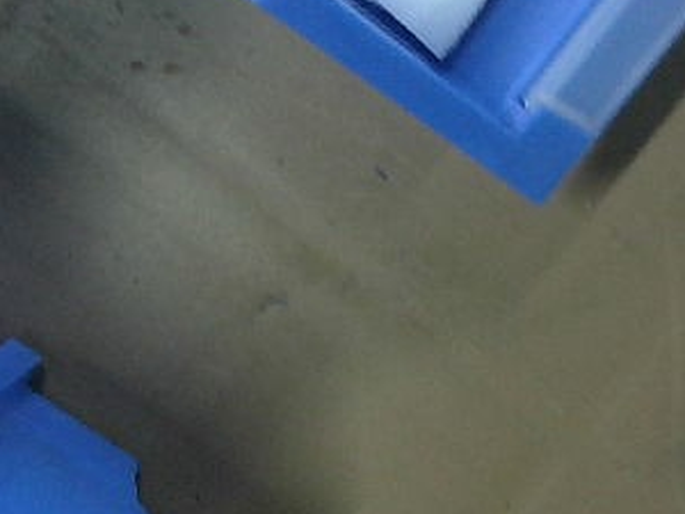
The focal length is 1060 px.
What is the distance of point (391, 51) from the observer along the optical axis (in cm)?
26.2

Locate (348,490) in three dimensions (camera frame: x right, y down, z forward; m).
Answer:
(0.002, 0.088, 0.400)

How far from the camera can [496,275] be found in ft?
1.25

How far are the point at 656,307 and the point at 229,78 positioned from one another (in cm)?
17.4

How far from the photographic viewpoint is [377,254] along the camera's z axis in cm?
38.2

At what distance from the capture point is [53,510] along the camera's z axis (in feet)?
1.09

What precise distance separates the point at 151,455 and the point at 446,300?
12.6 cm

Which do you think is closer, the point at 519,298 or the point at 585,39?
the point at 585,39

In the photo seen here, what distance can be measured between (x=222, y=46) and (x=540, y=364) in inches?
6.35

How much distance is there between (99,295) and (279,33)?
0.382 ft

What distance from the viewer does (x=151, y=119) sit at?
379mm

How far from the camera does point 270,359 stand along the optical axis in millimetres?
393

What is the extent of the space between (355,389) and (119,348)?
0.09 m

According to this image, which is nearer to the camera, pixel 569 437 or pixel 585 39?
pixel 585 39

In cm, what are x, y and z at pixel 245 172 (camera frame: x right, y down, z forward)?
(-3.4, -3.0, 38.0)

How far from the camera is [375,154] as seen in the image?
1.232 feet

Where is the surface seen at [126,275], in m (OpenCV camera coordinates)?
(-0.078, 0.007, 0.391)

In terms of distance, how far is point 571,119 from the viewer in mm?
305

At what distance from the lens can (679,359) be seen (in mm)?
381

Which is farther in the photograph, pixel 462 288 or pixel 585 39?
pixel 462 288

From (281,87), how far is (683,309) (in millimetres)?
165
